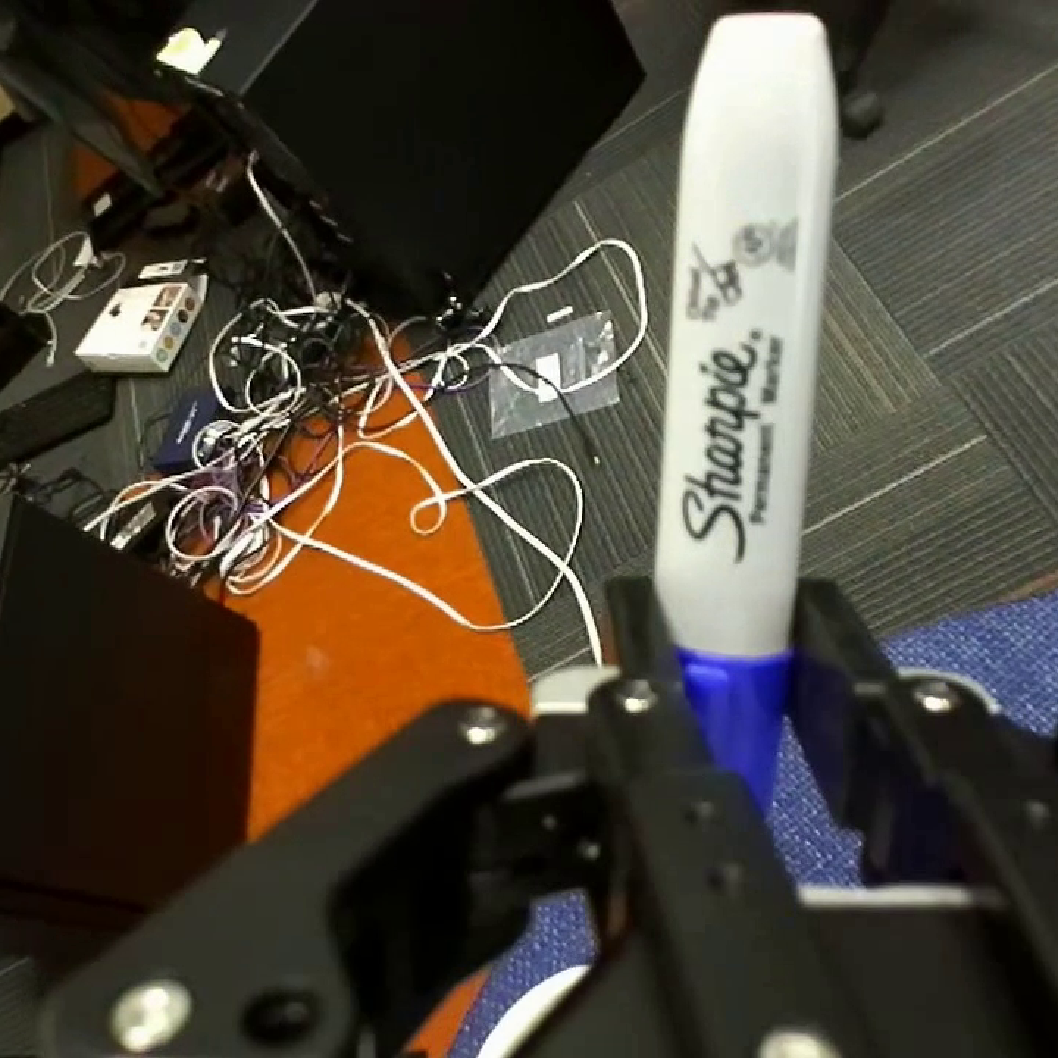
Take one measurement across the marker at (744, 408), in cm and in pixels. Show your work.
Physical size ≈ 2.1 cm
Endpoints: (665, 402), (813, 414)
Size in pixels = sqrt((813 - 665)^2 + (414 - 402)^2) = 148 px
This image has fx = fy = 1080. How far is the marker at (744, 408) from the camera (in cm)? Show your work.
Depth = focal length * physical size / size in pixels = 1080 * 2.1 / 148 = 15.3 cm
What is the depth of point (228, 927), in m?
0.090
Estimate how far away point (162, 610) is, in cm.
130.4
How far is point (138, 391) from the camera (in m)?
1.795
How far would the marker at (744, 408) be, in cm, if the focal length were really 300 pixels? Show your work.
Depth = focal length * physical size / size in pixels = 300 * 2.1 / 148 = 4.3 cm
